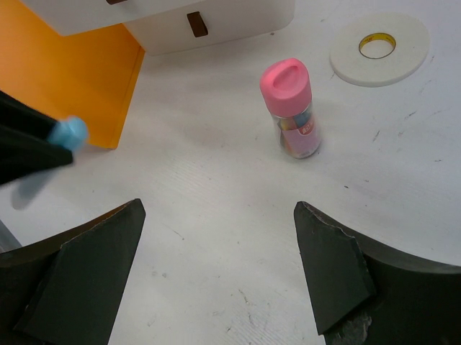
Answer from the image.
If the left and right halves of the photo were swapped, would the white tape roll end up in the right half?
No.
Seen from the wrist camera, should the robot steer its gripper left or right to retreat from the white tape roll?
Left.
